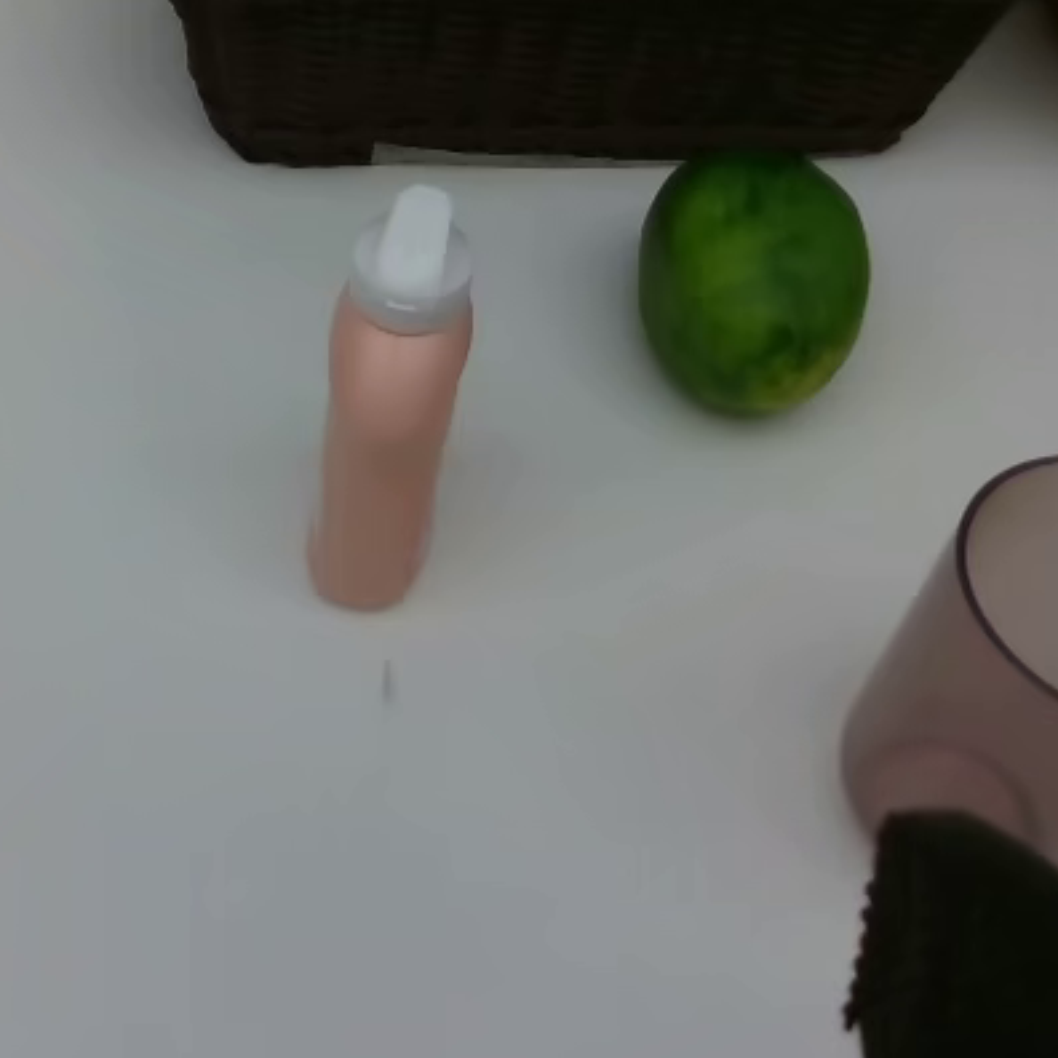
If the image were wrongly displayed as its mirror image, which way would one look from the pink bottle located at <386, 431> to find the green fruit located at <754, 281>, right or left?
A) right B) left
B
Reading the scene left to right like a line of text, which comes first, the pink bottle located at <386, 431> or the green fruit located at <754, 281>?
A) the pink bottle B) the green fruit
A
